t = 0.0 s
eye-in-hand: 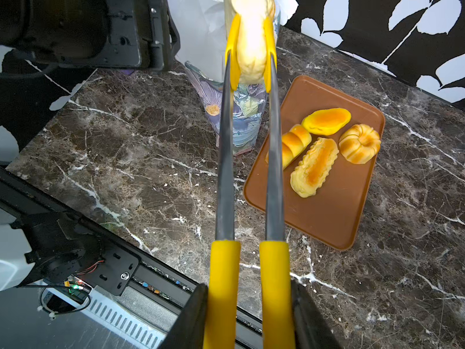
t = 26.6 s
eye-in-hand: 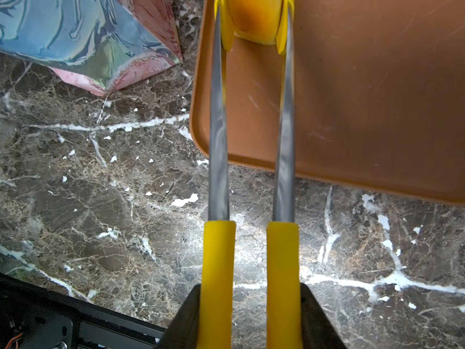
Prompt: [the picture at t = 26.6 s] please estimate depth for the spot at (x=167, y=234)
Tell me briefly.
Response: About 21.8 centimetres.

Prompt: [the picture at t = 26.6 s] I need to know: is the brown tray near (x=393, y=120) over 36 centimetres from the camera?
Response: No.

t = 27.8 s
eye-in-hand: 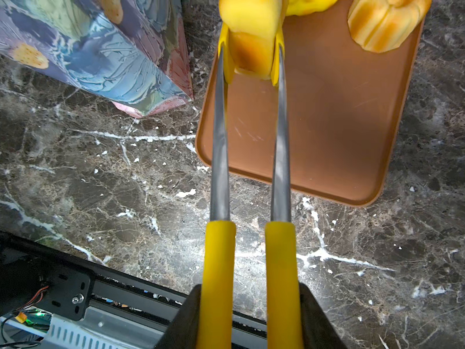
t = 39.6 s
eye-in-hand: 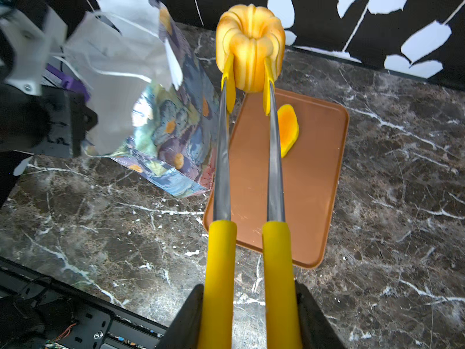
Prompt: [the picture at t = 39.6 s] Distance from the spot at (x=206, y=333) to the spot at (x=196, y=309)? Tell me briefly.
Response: 1.0 centimetres or so.

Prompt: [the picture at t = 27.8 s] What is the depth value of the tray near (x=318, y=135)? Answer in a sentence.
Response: Its depth is about 27.5 centimetres.

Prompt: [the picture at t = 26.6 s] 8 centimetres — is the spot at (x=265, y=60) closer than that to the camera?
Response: No.

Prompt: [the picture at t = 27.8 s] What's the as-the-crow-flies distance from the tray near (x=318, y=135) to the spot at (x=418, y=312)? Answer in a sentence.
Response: I'd say 26.8 centimetres.

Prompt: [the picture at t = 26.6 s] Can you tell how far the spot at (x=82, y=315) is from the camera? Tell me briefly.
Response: Somewhere near 24.8 centimetres.

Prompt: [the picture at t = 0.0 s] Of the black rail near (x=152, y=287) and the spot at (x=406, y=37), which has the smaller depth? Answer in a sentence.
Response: The black rail near (x=152, y=287) is in front.

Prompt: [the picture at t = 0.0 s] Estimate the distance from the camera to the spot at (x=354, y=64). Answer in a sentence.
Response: The camera is 56.8 centimetres from the spot at (x=354, y=64).

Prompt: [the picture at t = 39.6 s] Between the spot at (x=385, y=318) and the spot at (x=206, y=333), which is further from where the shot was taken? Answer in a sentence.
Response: The spot at (x=385, y=318) sits farther back.

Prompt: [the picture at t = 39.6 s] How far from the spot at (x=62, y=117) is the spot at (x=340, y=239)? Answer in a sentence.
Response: They're about 48.7 centimetres apart.

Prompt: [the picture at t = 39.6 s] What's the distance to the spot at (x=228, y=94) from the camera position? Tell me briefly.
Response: Somewhere near 14.0 centimetres.

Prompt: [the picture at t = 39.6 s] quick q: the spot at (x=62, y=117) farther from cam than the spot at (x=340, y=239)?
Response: No.

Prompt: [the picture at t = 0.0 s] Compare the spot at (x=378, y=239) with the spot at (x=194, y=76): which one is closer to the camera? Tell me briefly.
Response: Should be the spot at (x=194, y=76).

